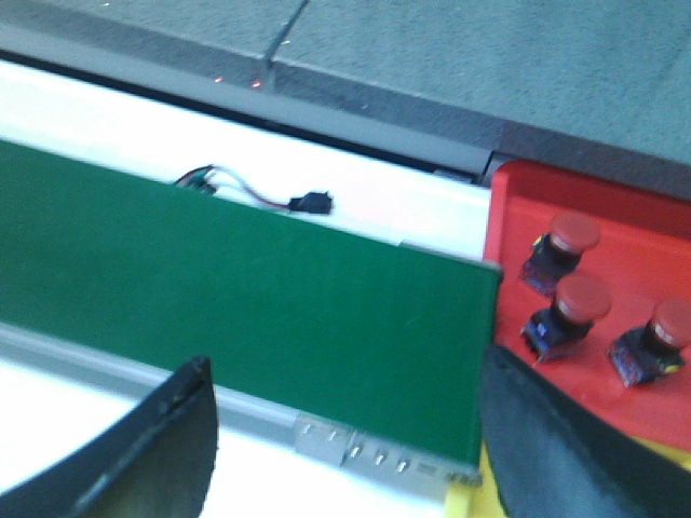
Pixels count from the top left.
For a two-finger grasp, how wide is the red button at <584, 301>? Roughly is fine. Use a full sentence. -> The breadth of the red button at <584, 301> is about 4 cm.
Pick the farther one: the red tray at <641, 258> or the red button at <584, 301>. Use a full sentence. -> In terms of distance to the camera, between the red tray at <641, 258> and the red button at <584, 301> the larger belongs to the red tray.
